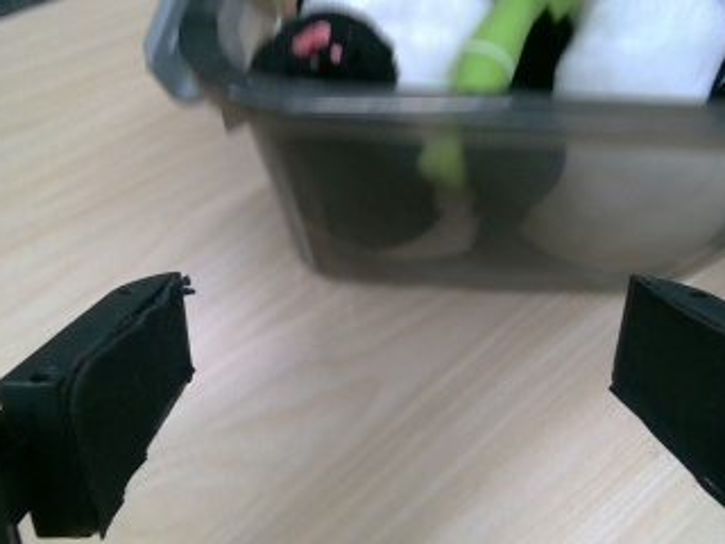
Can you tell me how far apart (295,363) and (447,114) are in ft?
0.457

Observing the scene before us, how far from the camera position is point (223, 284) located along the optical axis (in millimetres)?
245

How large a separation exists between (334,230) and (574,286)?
0.123 metres

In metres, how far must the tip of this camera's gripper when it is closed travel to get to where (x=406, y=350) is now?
0.120

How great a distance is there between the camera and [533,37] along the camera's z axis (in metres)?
0.176

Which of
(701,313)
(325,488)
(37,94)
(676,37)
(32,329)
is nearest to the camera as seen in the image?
(701,313)

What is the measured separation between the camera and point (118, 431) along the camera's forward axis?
7.0cm

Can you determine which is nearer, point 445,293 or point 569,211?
point 569,211

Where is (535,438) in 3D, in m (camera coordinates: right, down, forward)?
(0.074, 0.072, 0.211)

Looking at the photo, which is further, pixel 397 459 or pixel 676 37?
pixel 397 459

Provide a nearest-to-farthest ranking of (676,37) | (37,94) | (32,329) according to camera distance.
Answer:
(676,37)
(32,329)
(37,94)

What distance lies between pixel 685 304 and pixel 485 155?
83 millimetres

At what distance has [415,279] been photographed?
242mm

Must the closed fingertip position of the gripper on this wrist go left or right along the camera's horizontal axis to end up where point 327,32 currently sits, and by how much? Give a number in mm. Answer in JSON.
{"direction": "left", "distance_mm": 19}

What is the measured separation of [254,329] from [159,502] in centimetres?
8.1

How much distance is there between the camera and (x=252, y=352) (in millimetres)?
228

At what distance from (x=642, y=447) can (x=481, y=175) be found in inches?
5.59

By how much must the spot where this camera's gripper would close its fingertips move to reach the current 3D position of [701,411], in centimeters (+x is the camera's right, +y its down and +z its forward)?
(4.3, 1.4, -3.9)

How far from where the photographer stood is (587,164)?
5.97 inches

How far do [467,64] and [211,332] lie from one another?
0.160 metres

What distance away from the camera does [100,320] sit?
0.245 ft

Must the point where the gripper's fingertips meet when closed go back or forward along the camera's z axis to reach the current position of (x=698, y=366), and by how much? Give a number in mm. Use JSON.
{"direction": "back", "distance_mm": 39}

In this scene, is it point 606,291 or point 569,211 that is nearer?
point 569,211

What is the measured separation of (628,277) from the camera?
0.225 m

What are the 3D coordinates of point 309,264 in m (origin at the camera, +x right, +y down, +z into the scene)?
(-0.026, -0.004, 0.244)

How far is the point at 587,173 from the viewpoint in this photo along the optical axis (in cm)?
15.7

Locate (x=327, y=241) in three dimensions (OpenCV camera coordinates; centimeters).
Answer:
(-1.5, -1.3, 21.0)
